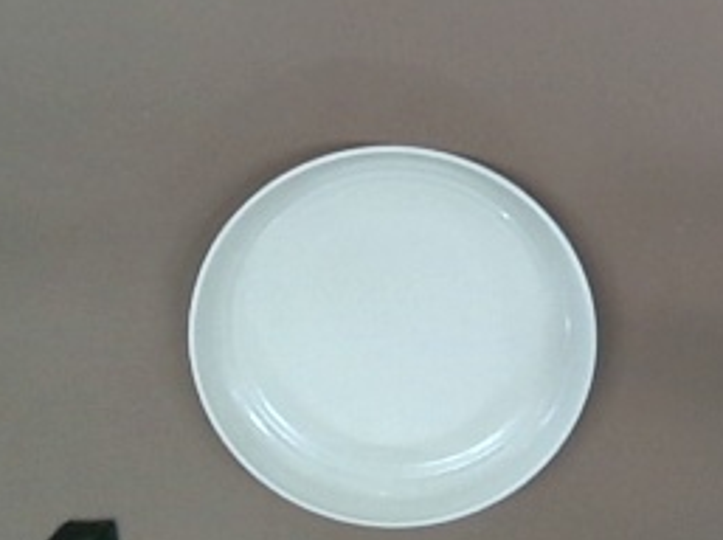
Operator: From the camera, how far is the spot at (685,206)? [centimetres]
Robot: 53.1 cm
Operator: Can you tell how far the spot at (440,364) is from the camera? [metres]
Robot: 0.568 m
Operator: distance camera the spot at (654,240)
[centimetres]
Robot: 53.8 cm
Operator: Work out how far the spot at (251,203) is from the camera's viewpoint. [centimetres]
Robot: 53.3 cm
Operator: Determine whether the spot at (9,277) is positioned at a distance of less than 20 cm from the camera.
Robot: No
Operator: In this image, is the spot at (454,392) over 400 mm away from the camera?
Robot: Yes
